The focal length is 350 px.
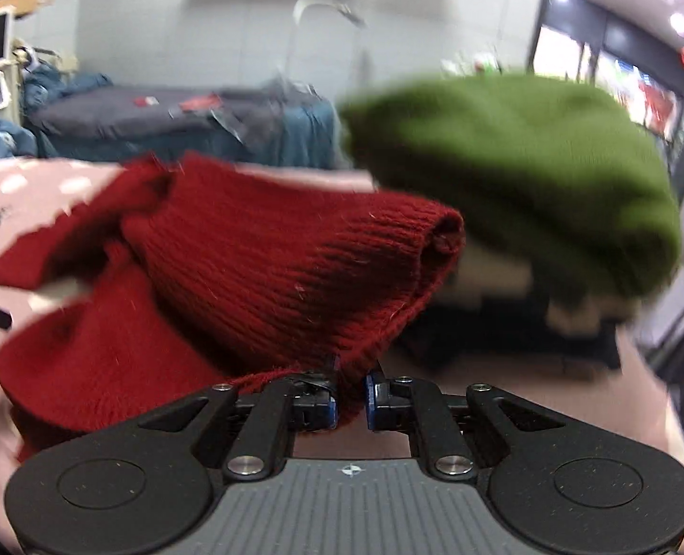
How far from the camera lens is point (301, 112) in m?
1.059

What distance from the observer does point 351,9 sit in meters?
1.179

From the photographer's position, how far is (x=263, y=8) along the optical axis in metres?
1.256

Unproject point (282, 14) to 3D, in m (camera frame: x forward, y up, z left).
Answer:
(1.258, 1.194, 0.282)

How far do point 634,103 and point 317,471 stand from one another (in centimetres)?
413.2

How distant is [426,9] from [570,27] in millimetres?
2417

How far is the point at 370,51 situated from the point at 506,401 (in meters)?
1.542

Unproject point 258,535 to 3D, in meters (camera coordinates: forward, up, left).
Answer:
(0.040, -0.037, 0.012)

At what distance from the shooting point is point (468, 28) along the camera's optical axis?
1.092 metres

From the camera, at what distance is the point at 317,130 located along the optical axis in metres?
1.160

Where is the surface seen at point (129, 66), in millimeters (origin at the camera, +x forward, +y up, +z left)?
(1581, 1287, 1321)

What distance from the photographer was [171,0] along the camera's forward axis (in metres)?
1.308

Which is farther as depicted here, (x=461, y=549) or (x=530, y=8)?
(x=530, y=8)

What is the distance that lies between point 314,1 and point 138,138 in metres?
0.953

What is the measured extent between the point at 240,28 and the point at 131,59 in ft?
2.726

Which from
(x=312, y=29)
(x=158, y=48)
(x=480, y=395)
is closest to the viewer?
(x=480, y=395)

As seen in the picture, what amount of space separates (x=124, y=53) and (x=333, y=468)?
246.0cm

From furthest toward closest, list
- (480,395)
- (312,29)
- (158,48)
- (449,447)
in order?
(158,48)
(312,29)
(480,395)
(449,447)

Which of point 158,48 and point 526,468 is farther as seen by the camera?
point 158,48

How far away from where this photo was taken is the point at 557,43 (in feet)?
7.299

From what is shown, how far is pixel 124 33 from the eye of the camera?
4.817ft

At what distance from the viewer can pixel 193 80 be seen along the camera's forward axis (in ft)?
5.054

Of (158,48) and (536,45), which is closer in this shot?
(536,45)
